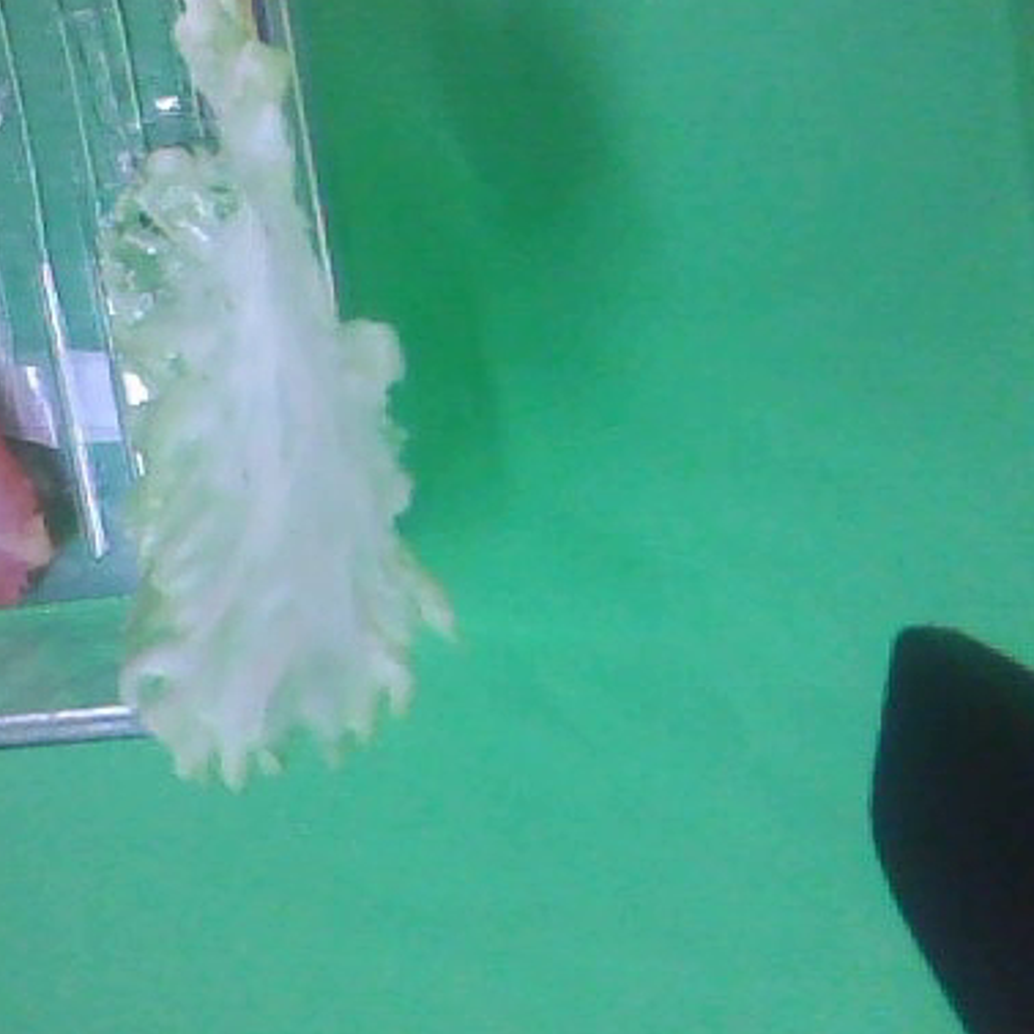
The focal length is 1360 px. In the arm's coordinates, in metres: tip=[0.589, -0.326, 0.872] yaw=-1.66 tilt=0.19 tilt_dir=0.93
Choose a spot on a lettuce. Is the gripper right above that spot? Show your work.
Lettuce: at (283, 603)
Where the gripper would land: (383, 572)
Error right in the image ≈ -0.014 m
Error up in the image ≈ -0.011 m
Image right, in the arm's axes = (cos(yaw), sin(yaw)) = (cos(-1.66), sin(-1.66)) = (-0.089, -0.996)
Image up, in the arm's axes = (-sin(yaw), cos(yaw)) = (0.996, -0.089)
Move = error right * image right + error up * image up = -0.014 * (-0.089, -0.996) + (-0.011) * (0.996, -0.089) = (-0.010, 0.015) m
New position = tip + move = (0.589, -0.326) + (-0.010, 0.015) = (0.579, -0.311) m
Length of the move = sqrt((-0.010)^2 + 0.015^2) = 0.018 m
Lined up (within 0.02 m)? 0.018 < 0.02, so yes
